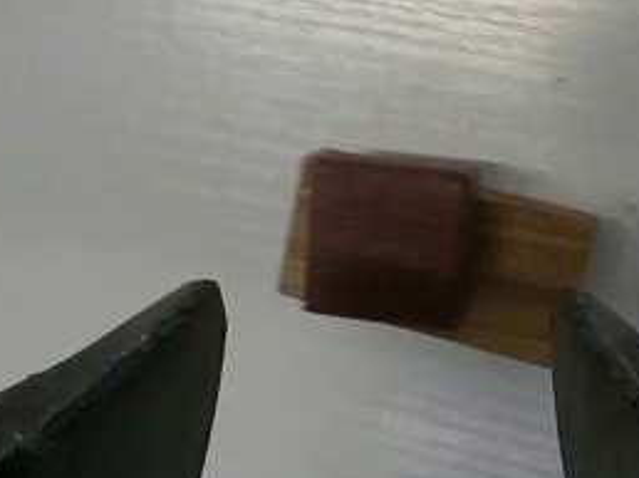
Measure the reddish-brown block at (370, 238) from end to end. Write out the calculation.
Actual size ≈ 3.1 cm
Edge pixels: (309, 232), (472, 249)
Size in the image = √((472 − 309)² + (249 − 232)²) = 164 px
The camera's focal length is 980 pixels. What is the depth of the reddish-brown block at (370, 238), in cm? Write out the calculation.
Depth = focal length × actual size ÷ size in the image = 980 × 3.1 ÷ 164 = 18.5 cm
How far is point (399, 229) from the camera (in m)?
0.185
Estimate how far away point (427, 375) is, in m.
0.210
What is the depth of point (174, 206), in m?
0.216
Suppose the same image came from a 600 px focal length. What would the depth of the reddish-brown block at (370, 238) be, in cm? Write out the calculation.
Depth = focal length × actual size ÷ size in the image = 600 × 3.1 ÷ 164 = 11.3 cm
